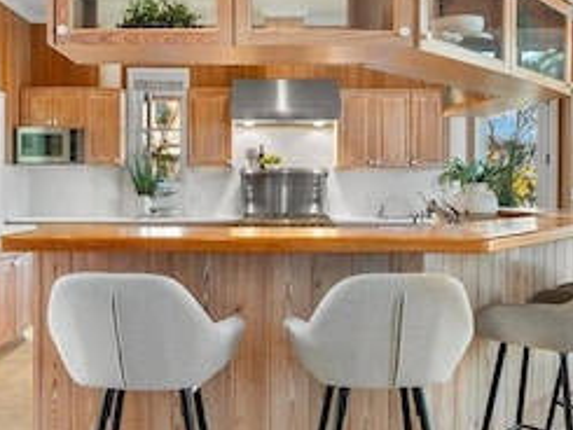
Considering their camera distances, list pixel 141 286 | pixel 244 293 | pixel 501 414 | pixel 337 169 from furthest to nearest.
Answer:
pixel 337 169
pixel 501 414
pixel 244 293
pixel 141 286

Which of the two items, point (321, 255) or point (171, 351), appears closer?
point (171, 351)

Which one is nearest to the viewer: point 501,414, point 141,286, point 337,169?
point 141,286

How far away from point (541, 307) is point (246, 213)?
425 cm

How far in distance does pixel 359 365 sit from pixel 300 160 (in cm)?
465

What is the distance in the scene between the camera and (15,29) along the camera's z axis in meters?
6.42

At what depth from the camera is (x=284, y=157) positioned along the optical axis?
6.51 meters

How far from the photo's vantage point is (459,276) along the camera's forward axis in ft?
8.20

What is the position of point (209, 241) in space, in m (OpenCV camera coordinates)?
(-0.23, 0.08, 2.12)

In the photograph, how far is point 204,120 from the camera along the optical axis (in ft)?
20.8

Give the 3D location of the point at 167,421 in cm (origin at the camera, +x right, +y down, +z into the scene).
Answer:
(-38, 66, 236)

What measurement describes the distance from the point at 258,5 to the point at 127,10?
46cm

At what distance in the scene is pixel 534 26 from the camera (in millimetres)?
3306

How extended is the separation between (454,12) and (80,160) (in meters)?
4.36

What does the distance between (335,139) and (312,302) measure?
4.22 meters

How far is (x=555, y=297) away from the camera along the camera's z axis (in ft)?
8.88

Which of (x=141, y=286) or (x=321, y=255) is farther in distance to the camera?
(x=321, y=255)

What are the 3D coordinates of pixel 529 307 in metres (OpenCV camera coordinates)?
(0.79, 0.30, 2.40)

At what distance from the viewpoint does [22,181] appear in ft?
21.6

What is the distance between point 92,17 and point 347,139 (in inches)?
162

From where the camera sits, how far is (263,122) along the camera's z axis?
6.23 meters

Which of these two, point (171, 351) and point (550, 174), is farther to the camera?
point (550, 174)

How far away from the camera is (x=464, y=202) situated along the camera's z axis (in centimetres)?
370
